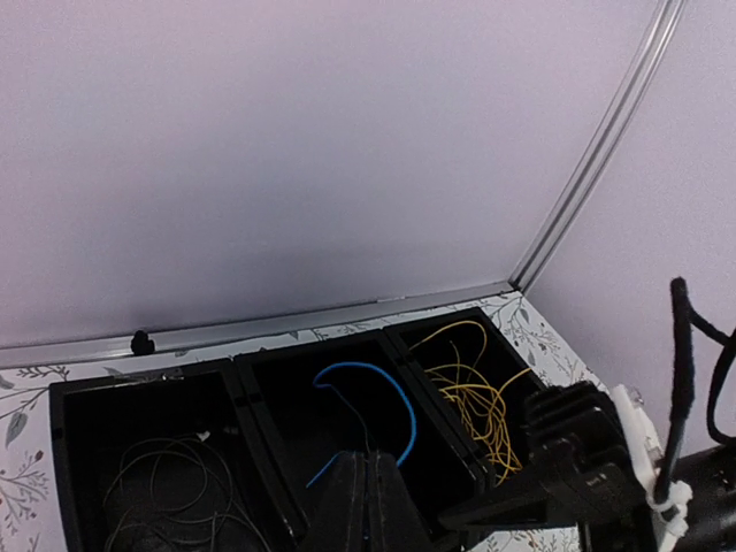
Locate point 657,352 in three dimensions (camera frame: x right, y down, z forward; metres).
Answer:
(0.420, 0.117, 0.447)

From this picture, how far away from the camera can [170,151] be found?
240 millimetres

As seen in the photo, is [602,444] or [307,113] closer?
[602,444]

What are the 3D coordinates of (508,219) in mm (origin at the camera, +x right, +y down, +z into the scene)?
(198, -71, 510)

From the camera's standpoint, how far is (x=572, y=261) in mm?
564

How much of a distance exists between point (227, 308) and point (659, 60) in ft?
2.129

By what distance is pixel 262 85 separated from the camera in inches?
9.55

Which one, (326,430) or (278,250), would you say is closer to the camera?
(326,430)

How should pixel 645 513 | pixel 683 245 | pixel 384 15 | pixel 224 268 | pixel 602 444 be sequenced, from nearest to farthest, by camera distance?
pixel 602 444, pixel 645 513, pixel 384 15, pixel 224 268, pixel 683 245

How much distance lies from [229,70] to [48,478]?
308mm

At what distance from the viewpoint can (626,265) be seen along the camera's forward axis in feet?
1.599

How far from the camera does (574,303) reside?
0.564m

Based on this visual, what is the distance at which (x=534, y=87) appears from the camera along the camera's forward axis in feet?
1.192

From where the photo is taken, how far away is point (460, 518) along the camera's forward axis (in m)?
0.172

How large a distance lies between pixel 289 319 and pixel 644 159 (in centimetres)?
52.5

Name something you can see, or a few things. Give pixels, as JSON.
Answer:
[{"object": "thin blue cable", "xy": [411, 413]}]

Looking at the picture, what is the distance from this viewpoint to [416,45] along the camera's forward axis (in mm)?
273

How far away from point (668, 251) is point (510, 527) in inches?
17.97
